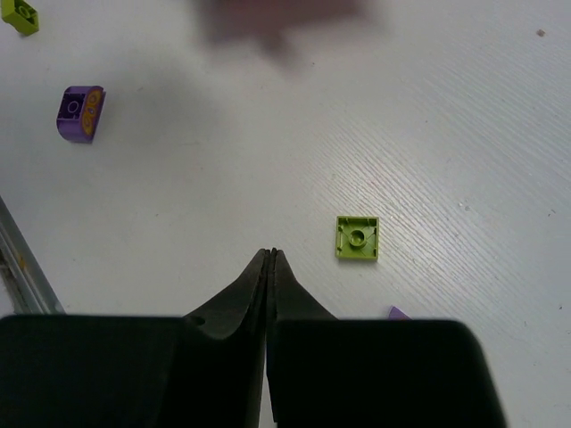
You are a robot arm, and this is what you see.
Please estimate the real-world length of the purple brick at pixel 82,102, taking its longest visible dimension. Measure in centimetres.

Roughly 6.1 centimetres

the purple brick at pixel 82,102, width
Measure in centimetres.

Roughly 4.0 centimetres

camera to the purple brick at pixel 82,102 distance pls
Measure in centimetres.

Roughly 37.2 centimetres

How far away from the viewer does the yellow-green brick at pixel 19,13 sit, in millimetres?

Roughly 420 millimetres

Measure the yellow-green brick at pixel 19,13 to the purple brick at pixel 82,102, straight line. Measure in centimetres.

Roughly 16.8 centimetres

